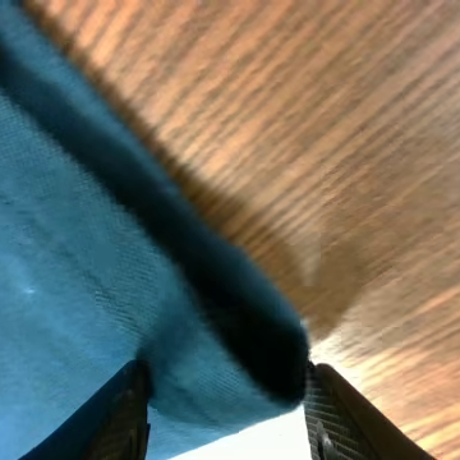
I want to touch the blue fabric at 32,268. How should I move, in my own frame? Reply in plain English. To get to the blue fabric at 32,268: 1.8 inches to the left, 0.9 inches up and 0.4 inches forward.
